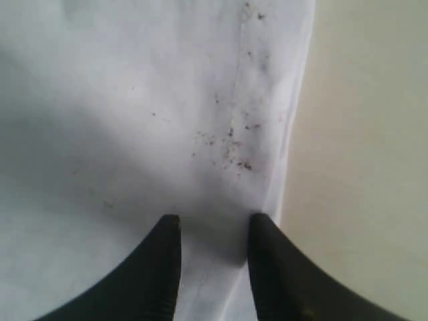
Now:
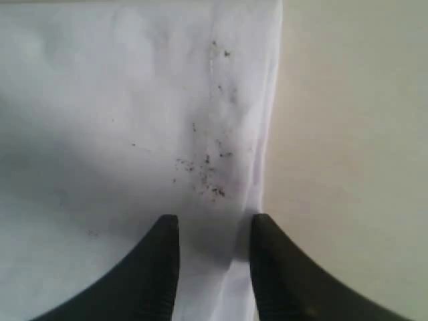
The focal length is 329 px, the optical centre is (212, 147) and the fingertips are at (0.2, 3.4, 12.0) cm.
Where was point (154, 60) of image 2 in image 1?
[181, 23]
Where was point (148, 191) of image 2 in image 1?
[165, 165]
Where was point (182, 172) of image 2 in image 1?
[202, 146]
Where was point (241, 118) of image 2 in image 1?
[273, 87]
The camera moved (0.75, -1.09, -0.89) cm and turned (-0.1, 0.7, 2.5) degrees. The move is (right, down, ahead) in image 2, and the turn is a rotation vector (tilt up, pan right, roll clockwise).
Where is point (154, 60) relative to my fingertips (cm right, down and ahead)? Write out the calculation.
Same point in image 1: (181, 23)
Lens distortion: small
With the camera's turn undone = (181, 23) rotated by (0.1, -0.7, -2.5) degrees = (172, 24)
Parallax in y = 24 - 60 = -36 px
Pixels from centre = 24 - 147 = -123 px
Depth = (focal length * move down - pixels from centre * move ahead) / parallax = (329 * (-1.09) - (-123) * (-0.89)) / (-36) = (-358.61 - 109.47) / (-36) = -468.08 / (-36) = 13.0 cm
Right of the camera = (x - centre x) * depth / focal length = (154 - 212) * 13.0 / 329 = -2.3 cm
Down from the camera = (y - centre y) * depth / focal length = (60 - 147) * 13.0 / 329 = -3.4 cm
Offset = (right, down, depth) - fingertips = (-2.3, -3.4, 13.0) - (0.2, 3.4, 12.0) = (-2.5, -6.8, 1.0) cm
Is that point where the fingertips would close? no
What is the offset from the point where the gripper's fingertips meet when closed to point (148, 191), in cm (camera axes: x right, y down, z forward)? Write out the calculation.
Same point in image 1: (165, 165)
Lens distortion: small
With the camera's turn undone = (165, 165) rotated by (0.1, -0.7, -2.5) degrees = (162, 167)
Parallax in y = 167 - 191 = -24 px
Pixels from centre = 167 - 147 = 20 px
Depth = (focal length * move down - pixels from centre * move ahead) / parallax = (329 * (-1.09) - 20 * (-0.89)) / (-24) = (-358.61 - (-17.8)) / (-24) = -340.81 / (-24) = 14.2 cm
Right of the camera = (x - centre x) * depth / focal length = (148 - 212) * 14.2 / 329 = -2.8 cm
Down from the camera = (y - centre y) * depth / focal length = (191 - 147) * 14.2 / 329 = 1.9 cm
Offset = (right, down, depth) - fingertips = (-2.8, 1.9, 14.2) - (0.2, 3.4, 12.0) = (-3.0, -1.5, 2.2) cm
Is that point where the fingertips would close? no
